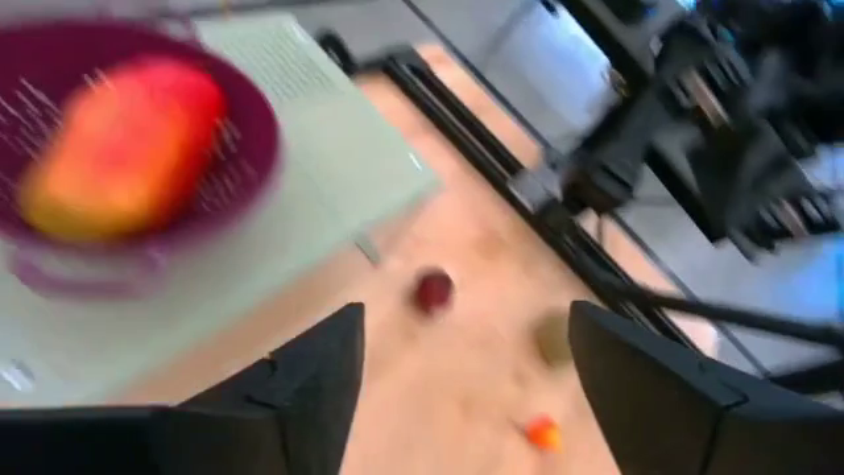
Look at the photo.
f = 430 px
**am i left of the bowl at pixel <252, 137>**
nope

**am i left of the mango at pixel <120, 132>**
nope

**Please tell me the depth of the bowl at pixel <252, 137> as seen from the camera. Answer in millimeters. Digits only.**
249

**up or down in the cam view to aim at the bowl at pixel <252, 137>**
up

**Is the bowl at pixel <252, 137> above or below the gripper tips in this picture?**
above

